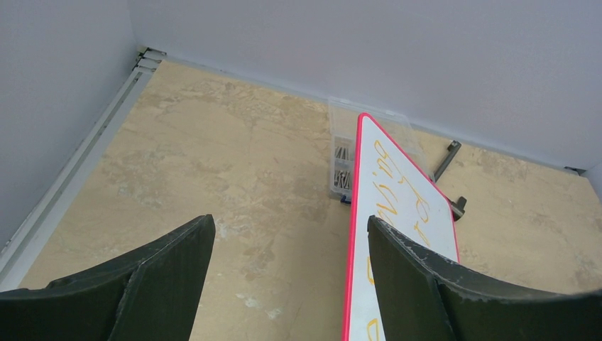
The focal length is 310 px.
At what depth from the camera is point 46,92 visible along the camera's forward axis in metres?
0.439

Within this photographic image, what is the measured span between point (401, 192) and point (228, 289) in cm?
28.6

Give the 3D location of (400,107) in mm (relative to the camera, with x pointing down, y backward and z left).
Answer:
(-157, -729, -226)

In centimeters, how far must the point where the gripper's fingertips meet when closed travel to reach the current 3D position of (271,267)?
34.3

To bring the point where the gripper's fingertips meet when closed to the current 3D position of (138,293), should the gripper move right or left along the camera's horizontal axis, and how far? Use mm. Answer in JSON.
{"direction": "left", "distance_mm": 36}

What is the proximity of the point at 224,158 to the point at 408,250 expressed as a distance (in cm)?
49.1

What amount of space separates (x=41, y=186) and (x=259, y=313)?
385 mm

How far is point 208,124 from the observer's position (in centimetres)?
58.4

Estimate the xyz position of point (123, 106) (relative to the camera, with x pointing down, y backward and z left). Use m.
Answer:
(-0.126, -0.571, 0.343)

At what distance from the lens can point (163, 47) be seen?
66.5 centimetres

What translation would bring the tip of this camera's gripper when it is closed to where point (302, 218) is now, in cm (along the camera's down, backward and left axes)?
(5.4, -37.8, -0.1)

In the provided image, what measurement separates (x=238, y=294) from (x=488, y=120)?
2.233 feet

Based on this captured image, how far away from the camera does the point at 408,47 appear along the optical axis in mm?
606

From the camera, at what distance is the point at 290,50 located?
2.100 feet

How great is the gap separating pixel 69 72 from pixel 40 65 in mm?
61

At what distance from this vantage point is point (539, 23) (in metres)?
0.541

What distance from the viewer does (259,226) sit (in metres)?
0.497

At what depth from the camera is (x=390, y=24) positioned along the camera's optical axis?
22.55 inches

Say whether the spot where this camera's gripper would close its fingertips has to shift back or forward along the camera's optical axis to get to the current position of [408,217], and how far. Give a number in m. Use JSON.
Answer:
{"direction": "forward", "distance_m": 0.289}

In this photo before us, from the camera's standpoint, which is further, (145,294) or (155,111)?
(155,111)

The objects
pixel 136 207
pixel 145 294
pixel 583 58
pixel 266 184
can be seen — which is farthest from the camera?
pixel 583 58

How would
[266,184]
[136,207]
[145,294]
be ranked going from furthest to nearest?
[266,184] → [136,207] → [145,294]

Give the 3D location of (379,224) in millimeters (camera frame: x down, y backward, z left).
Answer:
(22, -129, -31)

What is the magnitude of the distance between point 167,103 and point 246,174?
217mm

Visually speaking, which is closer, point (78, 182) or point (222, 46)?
point (78, 182)

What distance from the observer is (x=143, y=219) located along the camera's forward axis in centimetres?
45.7
